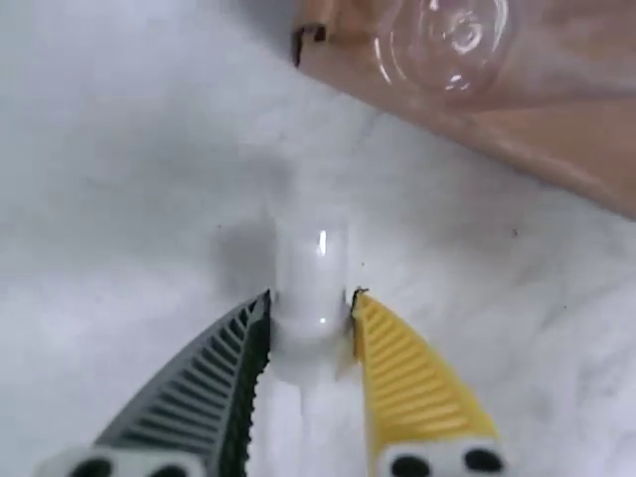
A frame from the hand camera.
depth from camera for pixel x=463, y=158
[centimeters] A rough figure will do.
Answer:
14 cm
please estimate depth for pixel x=26, y=375
[centimeters] A rough figure will do.
Answer:
14 cm
Estimate, in the real 3D scene, the distance from pixel x=160, y=100 to pixel x=463, y=158. [centimeters] A rough figure will do.
Answer:
10 cm
How far does pixel x=478, y=63 lie from the point of view of this shot (centimeters)? A rough figure will do.
Answer:
13 cm
Can you estimate how far pixel x=479, y=343 is from pixel x=26, y=375 (centimeters)? A rough figure will do.
Answer:
15 cm
For this image, determine the depth of pixel x=479, y=343. [centimeters] A rough figure will do.
Answer:
15 cm
Any idea how far pixel x=12, y=156 is from pixel x=552, y=82 (centimeters)? A rough figure will do.
Answer:
16 cm
